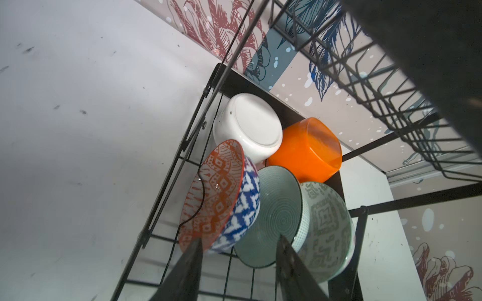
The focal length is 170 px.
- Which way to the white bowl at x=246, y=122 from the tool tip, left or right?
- Right.
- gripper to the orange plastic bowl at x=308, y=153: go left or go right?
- Right.
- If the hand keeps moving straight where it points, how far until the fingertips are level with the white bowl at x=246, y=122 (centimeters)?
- ~16.8 centimeters.
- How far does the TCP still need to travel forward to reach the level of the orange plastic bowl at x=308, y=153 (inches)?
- ~6.3 inches.
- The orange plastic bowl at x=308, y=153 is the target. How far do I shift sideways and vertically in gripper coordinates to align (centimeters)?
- Right by 10.5 centimeters / down by 3.2 centimeters.
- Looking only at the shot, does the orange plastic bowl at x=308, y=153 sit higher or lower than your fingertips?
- Higher.
